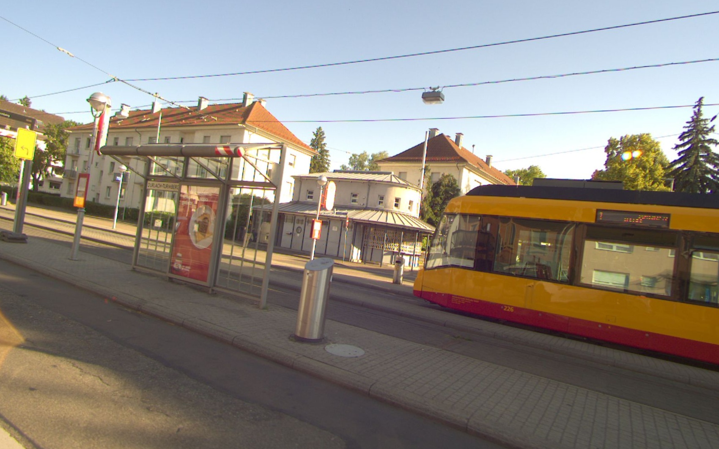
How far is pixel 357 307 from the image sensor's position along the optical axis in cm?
937

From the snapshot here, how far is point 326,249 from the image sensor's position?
91.1 feet

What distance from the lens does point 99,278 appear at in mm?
7795

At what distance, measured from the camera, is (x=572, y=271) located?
8.73m

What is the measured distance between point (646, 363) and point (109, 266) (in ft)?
35.7

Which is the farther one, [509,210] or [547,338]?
[509,210]

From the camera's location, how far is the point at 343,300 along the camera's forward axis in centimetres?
988

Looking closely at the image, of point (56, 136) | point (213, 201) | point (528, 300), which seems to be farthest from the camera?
point (56, 136)

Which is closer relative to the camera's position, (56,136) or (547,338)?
(547,338)

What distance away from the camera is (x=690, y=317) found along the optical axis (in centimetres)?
765

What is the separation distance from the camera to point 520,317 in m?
9.14

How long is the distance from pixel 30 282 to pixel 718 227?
12333 millimetres

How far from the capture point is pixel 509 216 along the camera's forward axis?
9.55 meters

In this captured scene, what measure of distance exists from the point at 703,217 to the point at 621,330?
8.21 feet

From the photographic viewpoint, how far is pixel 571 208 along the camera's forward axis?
8.94m

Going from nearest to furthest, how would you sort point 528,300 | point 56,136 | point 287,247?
point 528,300 < point 287,247 < point 56,136

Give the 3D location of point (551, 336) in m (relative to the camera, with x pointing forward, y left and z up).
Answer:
(8.54, -3.96, -2.24)

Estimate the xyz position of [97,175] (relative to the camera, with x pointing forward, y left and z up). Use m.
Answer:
(52.96, 33.07, 5.90)

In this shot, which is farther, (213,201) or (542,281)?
(542,281)

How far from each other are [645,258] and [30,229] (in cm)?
2168

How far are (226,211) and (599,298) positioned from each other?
7.58m

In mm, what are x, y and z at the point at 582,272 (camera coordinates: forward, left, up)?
(8593, -4610, -965)

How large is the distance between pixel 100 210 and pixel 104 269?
40064 millimetres
